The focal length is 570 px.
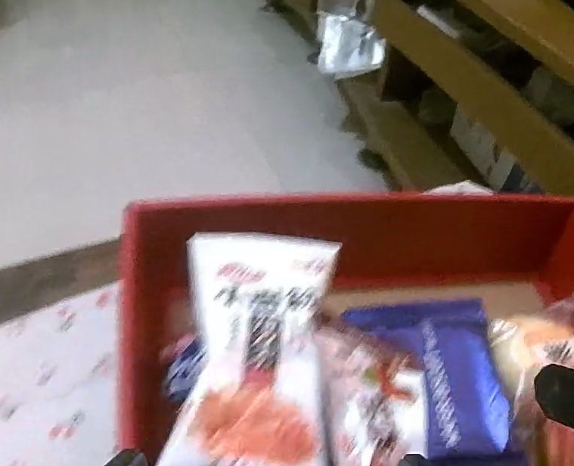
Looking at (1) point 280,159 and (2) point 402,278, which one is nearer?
(2) point 402,278

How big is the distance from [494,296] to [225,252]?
18.9 centimetres

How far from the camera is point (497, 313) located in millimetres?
346

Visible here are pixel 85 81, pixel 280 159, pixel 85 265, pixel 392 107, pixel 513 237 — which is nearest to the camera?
pixel 513 237

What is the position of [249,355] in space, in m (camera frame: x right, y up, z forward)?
(-0.015, -0.049, 0.225)

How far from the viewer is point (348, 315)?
287 millimetres

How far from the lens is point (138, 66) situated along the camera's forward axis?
1.211 m

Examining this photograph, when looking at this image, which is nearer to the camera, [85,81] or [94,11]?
[85,81]

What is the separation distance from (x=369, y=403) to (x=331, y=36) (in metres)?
0.831

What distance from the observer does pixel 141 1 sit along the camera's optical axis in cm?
156.8

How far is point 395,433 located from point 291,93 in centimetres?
98.1

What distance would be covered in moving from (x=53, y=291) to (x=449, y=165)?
56.1cm

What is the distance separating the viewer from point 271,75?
1.195 meters

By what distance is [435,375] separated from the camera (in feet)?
0.872

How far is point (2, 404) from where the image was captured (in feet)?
0.877

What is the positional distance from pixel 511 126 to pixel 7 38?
135.6 cm

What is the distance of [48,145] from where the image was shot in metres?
0.958

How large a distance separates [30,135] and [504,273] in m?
0.905

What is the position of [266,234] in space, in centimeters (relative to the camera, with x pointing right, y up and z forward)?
(-1.1, -0.1, 31.8)

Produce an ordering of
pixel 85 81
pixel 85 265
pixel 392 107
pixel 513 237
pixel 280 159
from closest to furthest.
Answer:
1. pixel 513 237
2. pixel 85 265
3. pixel 392 107
4. pixel 280 159
5. pixel 85 81

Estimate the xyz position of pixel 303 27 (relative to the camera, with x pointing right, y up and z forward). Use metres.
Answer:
(0.044, 0.539, 1.411)

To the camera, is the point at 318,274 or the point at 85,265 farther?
the point at 85,265

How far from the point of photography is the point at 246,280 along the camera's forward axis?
259mm
